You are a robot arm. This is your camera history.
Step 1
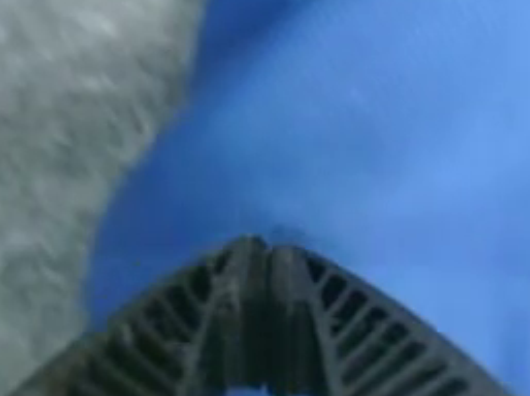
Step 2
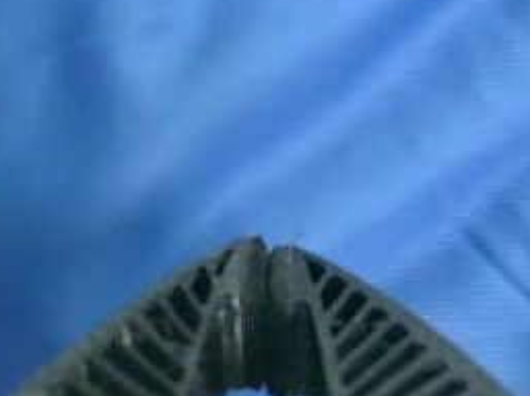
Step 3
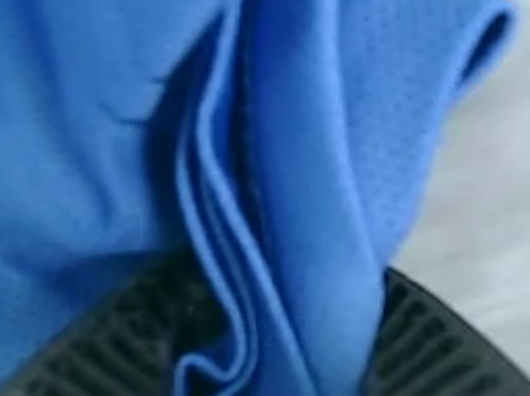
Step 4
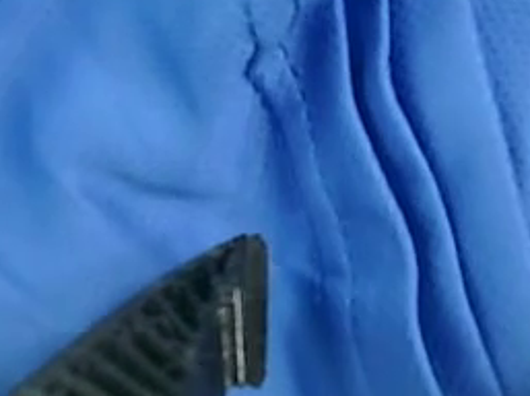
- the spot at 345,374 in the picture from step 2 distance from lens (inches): 4.0
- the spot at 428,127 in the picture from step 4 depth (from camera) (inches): 5.2
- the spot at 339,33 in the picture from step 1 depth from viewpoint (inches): 6.6
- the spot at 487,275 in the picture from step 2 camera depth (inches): 7.3
